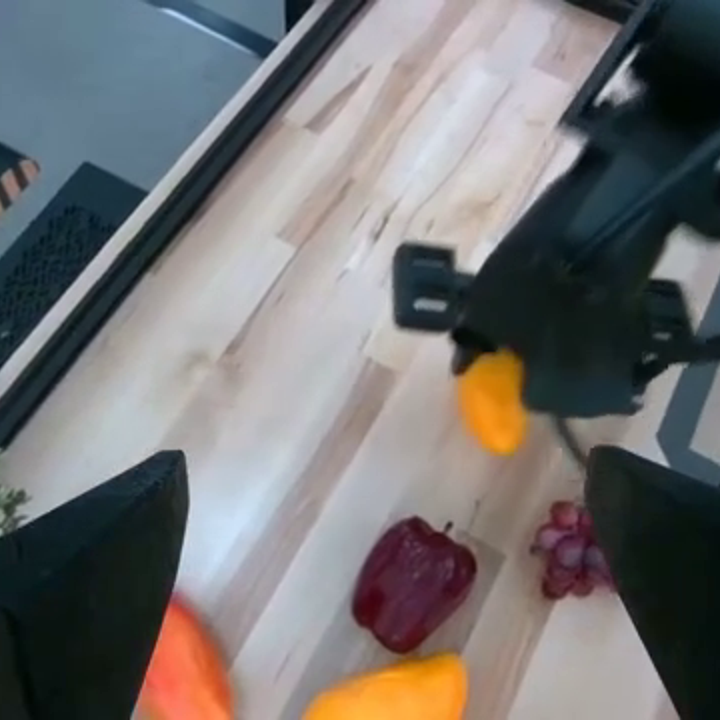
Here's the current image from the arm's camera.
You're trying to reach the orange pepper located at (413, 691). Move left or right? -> To grasp the orange pepper located at (413, 691), the jaws have to slide right.
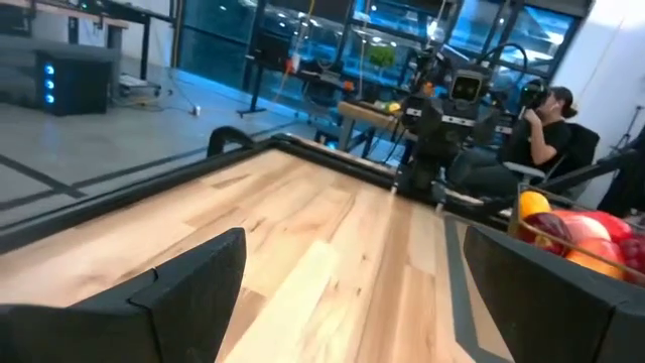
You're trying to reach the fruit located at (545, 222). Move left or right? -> To grasp the fruit located at (545, 222), the jaws have to slide right.
